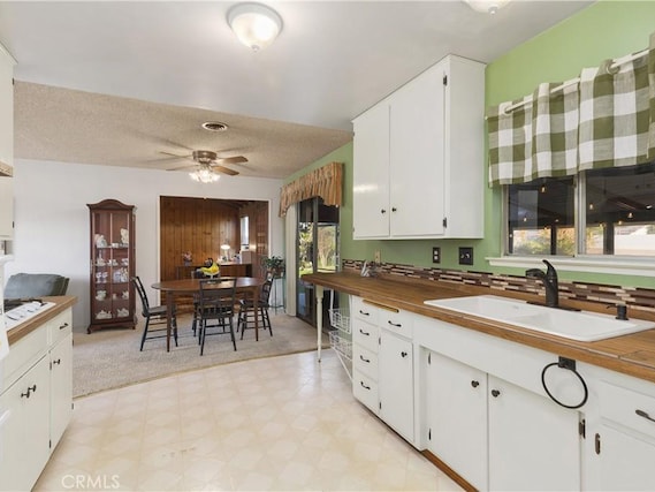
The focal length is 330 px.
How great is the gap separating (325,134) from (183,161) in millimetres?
2231

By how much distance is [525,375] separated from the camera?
128 cm

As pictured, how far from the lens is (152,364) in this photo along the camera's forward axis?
3.29 m

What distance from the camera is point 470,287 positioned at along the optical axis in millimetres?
2252

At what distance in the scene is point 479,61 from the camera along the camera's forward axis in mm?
2143

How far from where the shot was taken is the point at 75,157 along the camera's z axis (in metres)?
4.39

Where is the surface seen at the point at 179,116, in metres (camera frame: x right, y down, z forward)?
(-1.35, -1.17, 3.01)

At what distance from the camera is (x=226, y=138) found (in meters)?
3.68

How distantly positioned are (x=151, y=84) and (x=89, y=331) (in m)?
3.67

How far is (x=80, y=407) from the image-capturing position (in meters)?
2.45

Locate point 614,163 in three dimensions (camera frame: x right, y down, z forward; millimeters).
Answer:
(1296, -375, 1537)

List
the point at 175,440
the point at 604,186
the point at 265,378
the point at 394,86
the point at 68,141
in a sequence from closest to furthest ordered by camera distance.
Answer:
the point at 604,186, the point at 175,440, the point at 394,86, the point at 265,378, the point at 68,141

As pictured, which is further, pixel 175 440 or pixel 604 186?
pixel 175 440

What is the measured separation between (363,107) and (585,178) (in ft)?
5.54

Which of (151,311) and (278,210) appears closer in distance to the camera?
(151,311)

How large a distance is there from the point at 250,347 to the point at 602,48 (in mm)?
3766

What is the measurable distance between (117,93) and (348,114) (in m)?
1.81

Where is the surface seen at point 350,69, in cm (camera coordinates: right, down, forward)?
(15, -115, 219)

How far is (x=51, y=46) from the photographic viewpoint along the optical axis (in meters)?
1.86

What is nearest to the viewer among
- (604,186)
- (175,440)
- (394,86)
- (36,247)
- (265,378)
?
(604,186)

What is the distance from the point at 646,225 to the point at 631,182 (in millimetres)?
212

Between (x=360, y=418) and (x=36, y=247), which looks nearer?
(x=360, y=418)

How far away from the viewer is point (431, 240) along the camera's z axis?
2.63 meters
